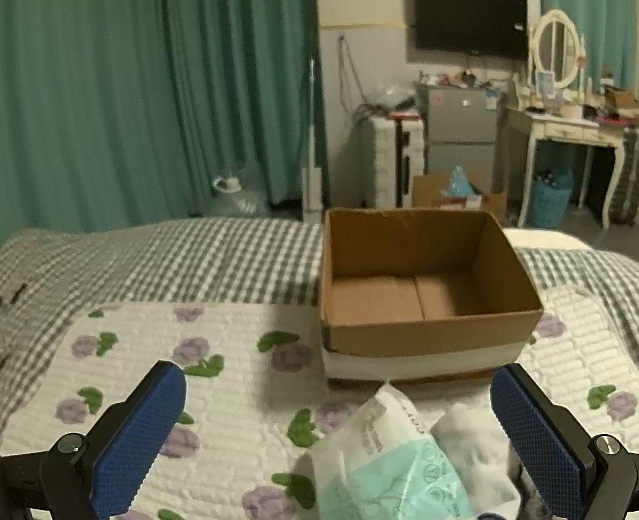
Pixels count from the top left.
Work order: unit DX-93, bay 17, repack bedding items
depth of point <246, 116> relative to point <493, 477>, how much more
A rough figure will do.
About 75in.
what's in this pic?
A gripper with two blue-padded fingers is over a bed holding a cardboard box, a packet and some white material, with a room behind.
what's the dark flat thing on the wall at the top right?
a wall-mounted TV
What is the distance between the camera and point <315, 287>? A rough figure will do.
About 19in.
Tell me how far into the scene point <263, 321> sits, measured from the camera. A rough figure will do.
About 18in.
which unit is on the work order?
DX-93
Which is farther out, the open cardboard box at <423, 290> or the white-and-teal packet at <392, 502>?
The open cardboard box.
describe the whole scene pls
It's a bedroom seen over a bed with a checked sheet and a white quilted floral cover, with a cardboard box and a packet on top. Green curtains hang on the left, and a suitcase, a small grey fridge and a white dressing table with an oval mirror stand at the back. Two gripper fingers with blue pads come in from the lower left and right.
